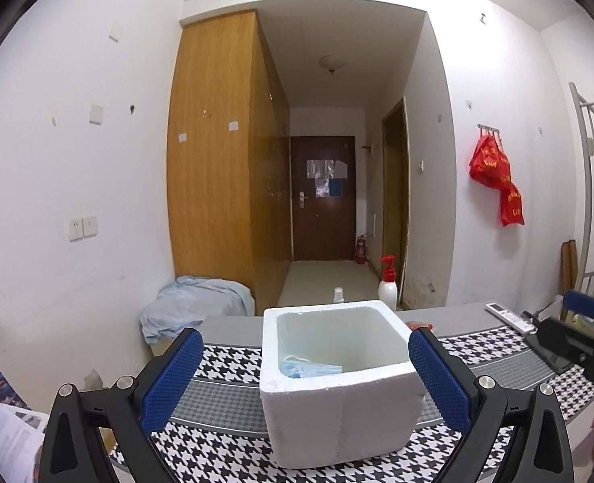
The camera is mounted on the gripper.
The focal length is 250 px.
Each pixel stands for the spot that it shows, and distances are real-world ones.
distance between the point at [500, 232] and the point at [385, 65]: 206 centimeters.
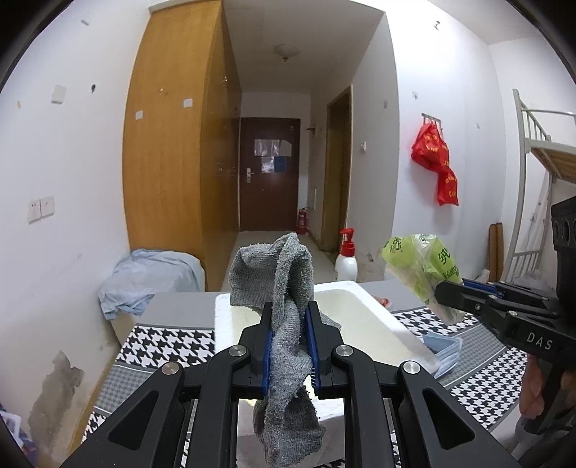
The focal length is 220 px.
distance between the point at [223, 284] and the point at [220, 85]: 186 centimeters.
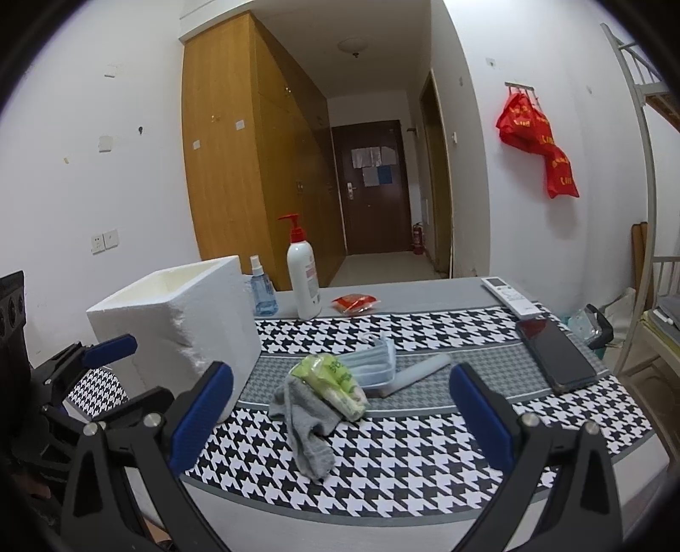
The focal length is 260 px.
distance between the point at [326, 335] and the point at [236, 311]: 16 centimeters.
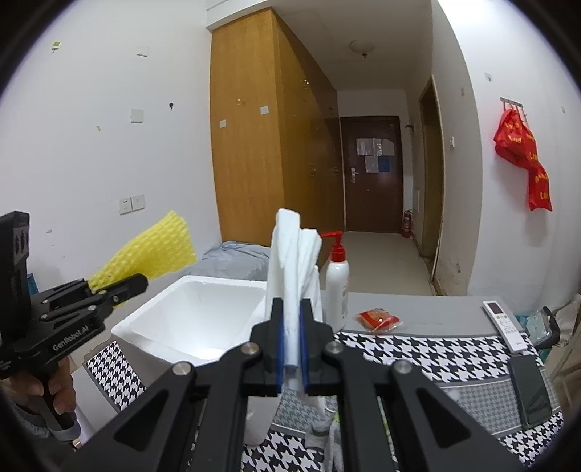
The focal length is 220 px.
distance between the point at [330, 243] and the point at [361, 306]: 247 centimeters.
